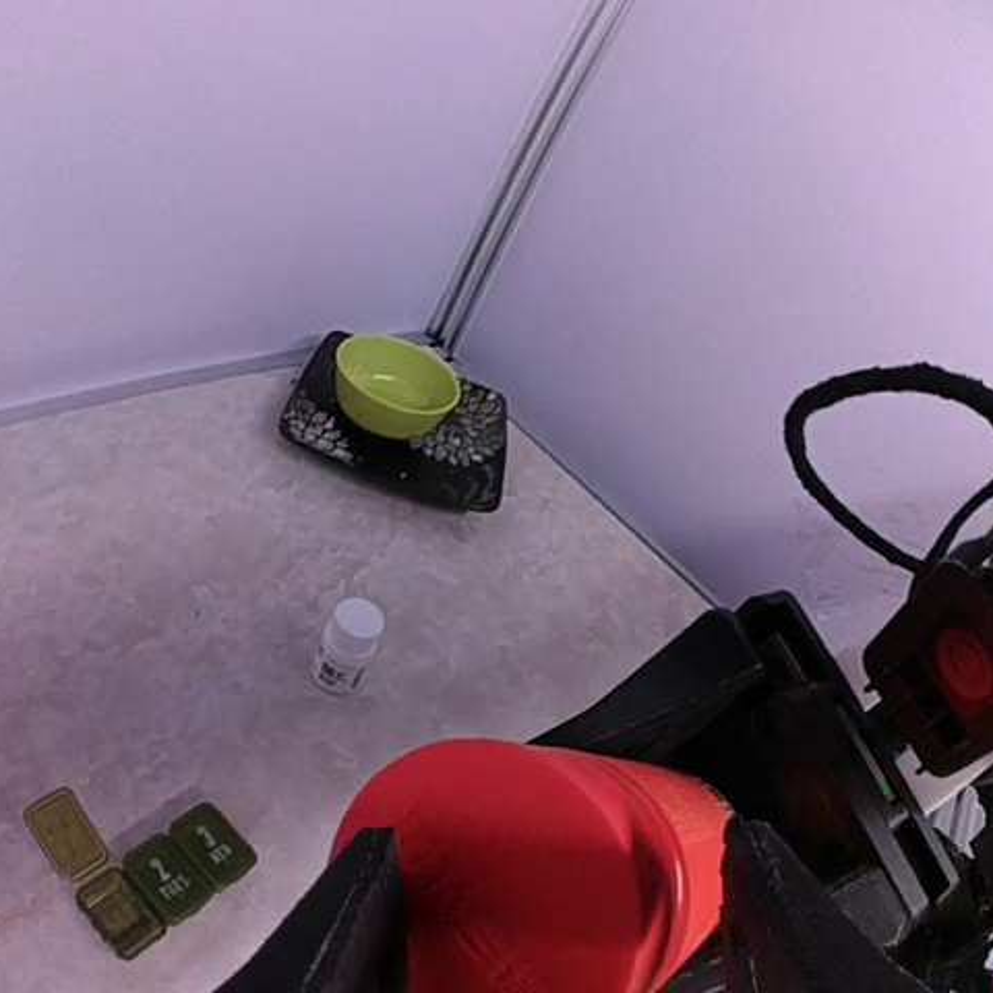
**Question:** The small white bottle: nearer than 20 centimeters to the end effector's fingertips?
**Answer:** Nope.

